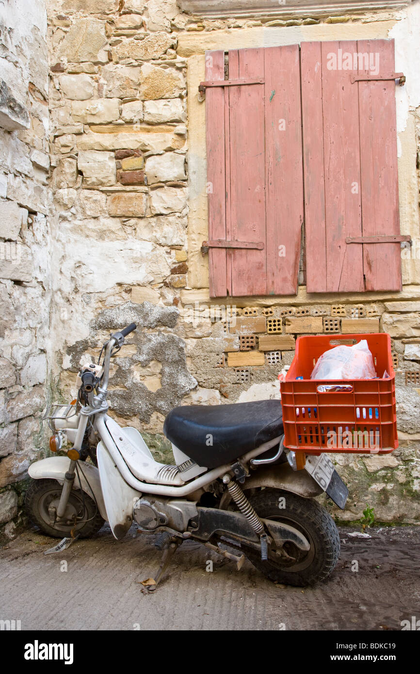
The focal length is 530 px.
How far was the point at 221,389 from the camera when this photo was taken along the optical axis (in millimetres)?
3953

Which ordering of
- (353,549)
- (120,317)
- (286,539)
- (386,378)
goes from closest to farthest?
1. (386,378)
2. (286,539)
3. (353,549)
4. (120,317)

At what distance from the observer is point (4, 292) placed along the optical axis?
358cm

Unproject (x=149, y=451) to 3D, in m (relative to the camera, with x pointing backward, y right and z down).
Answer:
(-3.41, -0.39, 0.74)

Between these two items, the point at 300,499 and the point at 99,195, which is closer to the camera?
the point at 300,499

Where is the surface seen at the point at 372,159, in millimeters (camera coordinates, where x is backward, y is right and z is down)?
(-3867, 1185, -1298)

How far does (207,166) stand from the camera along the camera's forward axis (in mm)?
4000

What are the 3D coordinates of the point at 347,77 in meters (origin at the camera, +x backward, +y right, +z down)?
(-3.92, 1.02, -1.92)

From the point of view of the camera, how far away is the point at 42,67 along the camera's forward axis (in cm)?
404

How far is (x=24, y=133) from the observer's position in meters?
3.83

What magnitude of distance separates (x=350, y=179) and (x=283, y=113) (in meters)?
0.70

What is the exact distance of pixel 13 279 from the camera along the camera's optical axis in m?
3.66

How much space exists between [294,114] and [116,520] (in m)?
3.08

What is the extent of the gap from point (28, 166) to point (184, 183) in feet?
3.73

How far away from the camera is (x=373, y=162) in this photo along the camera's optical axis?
12.7 ft

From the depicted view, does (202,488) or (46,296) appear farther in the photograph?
(46,296)

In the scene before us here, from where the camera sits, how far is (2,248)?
3574 millimetres

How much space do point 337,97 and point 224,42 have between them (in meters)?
0.97

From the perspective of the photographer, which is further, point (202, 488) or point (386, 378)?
point (202, 488)

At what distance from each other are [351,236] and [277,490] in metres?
2.01

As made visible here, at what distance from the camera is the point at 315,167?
391 cm

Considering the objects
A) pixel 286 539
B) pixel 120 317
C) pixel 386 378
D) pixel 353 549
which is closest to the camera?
pixel 386 378

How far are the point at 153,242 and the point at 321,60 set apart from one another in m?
1.84
